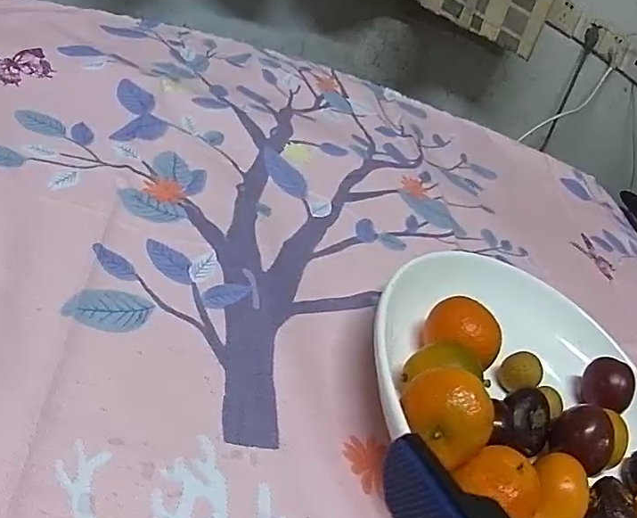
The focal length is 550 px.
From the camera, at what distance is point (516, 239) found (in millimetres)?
504

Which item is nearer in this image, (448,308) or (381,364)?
(381,364)

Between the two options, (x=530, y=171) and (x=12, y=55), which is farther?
(x=530, y=171)

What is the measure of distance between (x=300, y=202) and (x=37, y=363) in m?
0.228

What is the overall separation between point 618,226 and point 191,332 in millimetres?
650

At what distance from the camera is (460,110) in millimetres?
1179

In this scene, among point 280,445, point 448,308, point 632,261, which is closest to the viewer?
point 280,445

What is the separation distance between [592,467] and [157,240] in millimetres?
268

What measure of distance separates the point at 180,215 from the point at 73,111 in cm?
13.5

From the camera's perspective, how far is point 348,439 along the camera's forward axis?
241 mm

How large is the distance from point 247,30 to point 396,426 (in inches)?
38.32

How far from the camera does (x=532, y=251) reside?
0.500 metres

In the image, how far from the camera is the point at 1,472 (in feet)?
0.522

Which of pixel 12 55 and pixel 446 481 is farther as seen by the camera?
pixel 12 55

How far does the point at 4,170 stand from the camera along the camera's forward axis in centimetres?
28.0

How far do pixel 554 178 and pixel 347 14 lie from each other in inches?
22.07

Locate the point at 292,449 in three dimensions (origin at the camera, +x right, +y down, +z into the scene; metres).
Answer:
(-0.008, 0.081, 0.225)

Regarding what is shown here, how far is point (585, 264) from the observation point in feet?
1.772

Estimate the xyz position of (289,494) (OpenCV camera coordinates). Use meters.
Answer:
(-0.008, 0.094, 0.207)

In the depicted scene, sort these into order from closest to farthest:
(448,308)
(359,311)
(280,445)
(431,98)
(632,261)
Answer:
1. (280,445)
2. (448,308)
3. (359,311)
4. (632,261)
5. (431,98)

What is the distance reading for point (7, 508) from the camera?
15.1 centimetres

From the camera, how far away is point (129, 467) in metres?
0.187

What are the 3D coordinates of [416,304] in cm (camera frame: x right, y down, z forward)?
(5.7, 2.5, 31.2)
